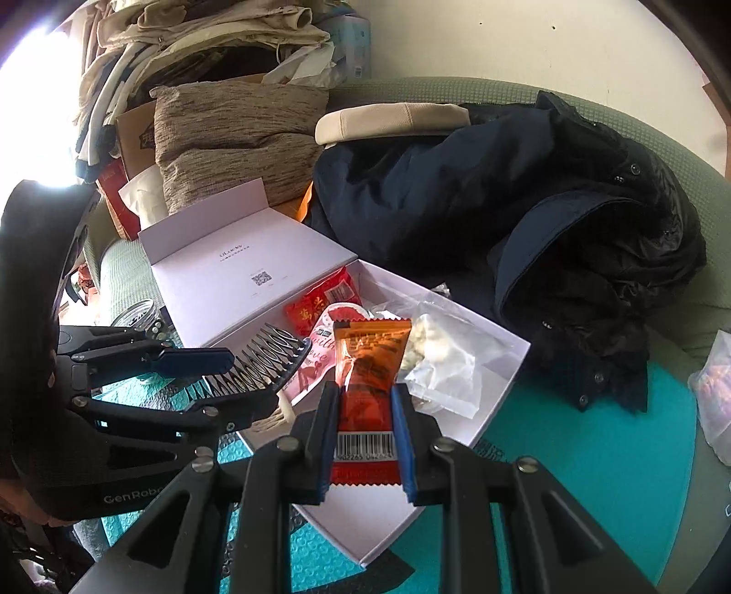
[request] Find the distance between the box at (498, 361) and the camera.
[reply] approx. 23.8cm
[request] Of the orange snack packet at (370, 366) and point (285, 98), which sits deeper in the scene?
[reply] point (285, 98)
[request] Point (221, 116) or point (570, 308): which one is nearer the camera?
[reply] point (570, 308)
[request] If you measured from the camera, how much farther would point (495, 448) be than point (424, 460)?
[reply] approx. 13.7cm
